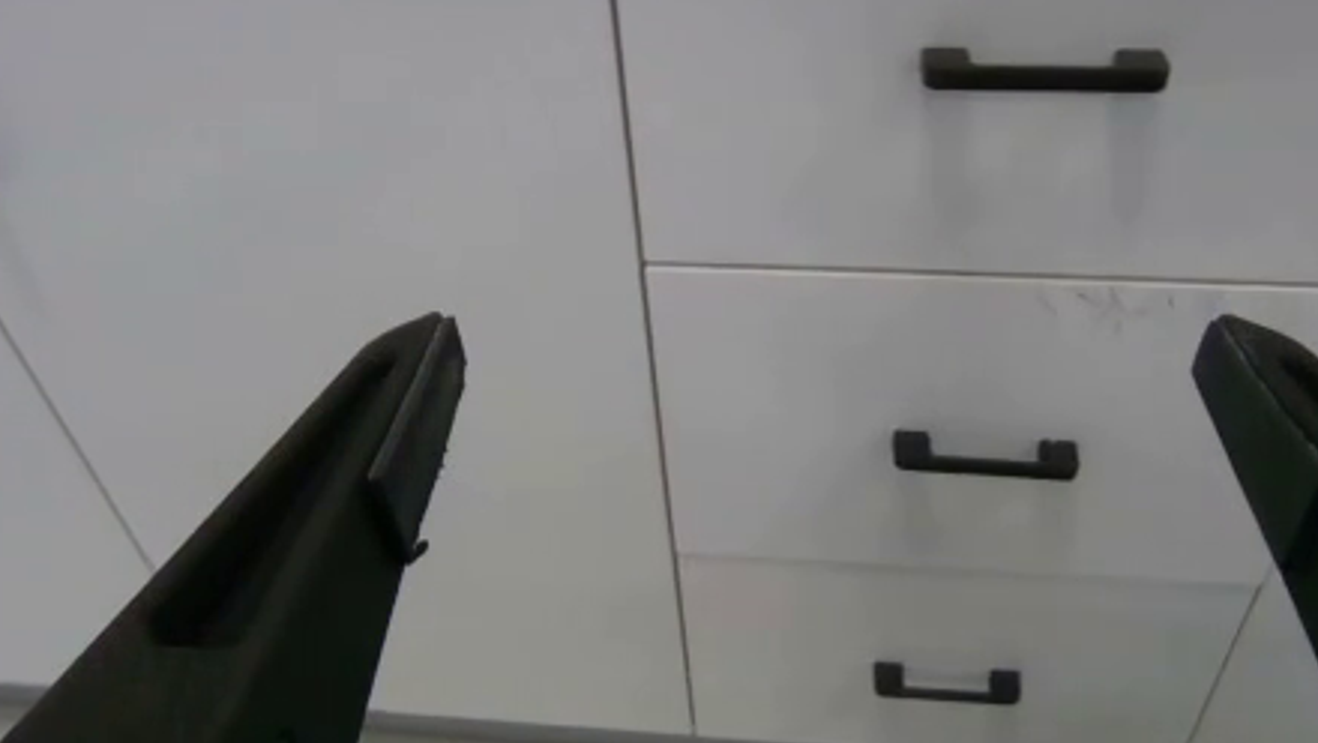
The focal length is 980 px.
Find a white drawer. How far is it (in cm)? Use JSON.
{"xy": [1112, 645], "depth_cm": 65.7}
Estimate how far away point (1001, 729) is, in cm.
72.8
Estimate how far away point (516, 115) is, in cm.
45.3
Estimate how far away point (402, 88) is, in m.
0.45
